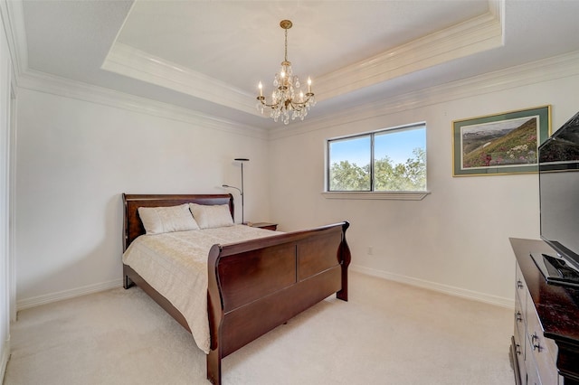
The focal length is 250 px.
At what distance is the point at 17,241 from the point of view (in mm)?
2666

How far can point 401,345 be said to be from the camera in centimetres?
205

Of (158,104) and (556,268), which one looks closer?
(556,268)

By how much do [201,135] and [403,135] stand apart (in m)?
3.14

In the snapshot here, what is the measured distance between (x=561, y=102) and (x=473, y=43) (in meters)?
1.06

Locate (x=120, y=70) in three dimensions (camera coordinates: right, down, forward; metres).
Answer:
(-1.86, -1.34, 2.76)

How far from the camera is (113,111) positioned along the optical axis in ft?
10.8

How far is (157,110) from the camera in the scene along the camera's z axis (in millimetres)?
3652

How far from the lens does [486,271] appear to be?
2.85m

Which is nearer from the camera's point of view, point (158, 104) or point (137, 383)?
point (137, 383)

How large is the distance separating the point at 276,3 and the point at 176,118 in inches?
95.3

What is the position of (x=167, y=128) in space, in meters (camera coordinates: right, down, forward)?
(-1.83, -0.96, 3.78)

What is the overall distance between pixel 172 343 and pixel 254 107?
3371 millimetres

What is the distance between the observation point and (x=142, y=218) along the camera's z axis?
128 inches

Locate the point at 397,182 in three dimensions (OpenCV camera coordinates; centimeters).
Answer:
(156, -15, 362)

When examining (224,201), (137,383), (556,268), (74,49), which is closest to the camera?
(556,268)

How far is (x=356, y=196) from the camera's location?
153 inches

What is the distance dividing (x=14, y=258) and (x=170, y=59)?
2.58 metres

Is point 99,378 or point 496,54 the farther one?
point 496,54

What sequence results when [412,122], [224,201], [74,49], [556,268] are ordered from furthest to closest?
1. [224,201]
2. [412,122]
3. [74,49]
4. [556,268]

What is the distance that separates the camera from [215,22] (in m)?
2.35

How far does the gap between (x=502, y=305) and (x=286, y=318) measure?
241cm

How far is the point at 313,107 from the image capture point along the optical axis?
3.85 meters
